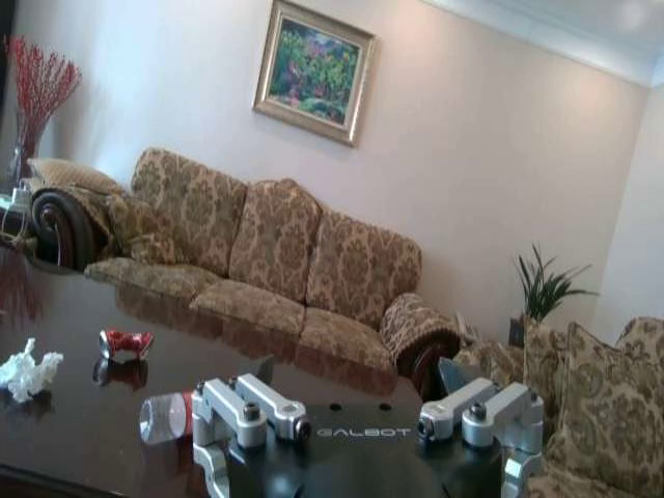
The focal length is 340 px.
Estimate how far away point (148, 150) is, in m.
2.30
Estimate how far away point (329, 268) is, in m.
2.30
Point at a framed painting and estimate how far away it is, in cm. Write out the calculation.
Location: (316, 57)
Opposite edges: (262, 62), (366, 82)
Size in pixels = sqrt((366 - 262)^2 + (82 - 62)^2) = 106 px
Actual size: about 79.3 cm
Distance = focal length * actual size / size in pixels = 340 * 79.3 / 106 = 254.4 cm
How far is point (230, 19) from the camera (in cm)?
252.8
